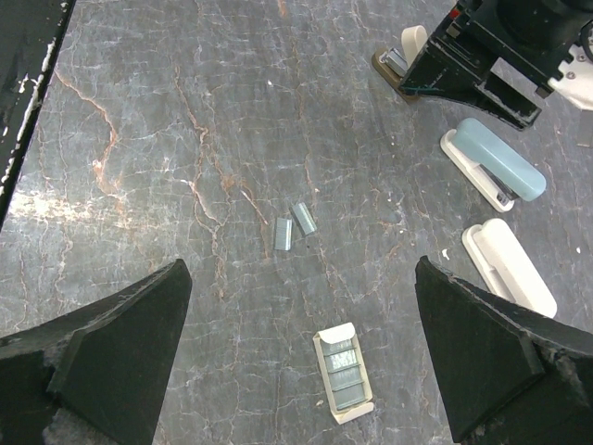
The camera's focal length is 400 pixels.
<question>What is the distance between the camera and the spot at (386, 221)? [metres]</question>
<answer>0.364 m.</answer>
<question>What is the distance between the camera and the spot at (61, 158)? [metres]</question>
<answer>0.276 m.</answer>
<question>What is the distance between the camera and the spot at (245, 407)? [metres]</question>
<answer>0.275 m.</answer>
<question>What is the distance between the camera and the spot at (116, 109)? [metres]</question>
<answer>0.299 m.</answer>
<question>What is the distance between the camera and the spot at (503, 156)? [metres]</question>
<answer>0.383 m.</answer>
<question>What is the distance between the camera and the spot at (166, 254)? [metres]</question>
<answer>0.284 m.</answer>
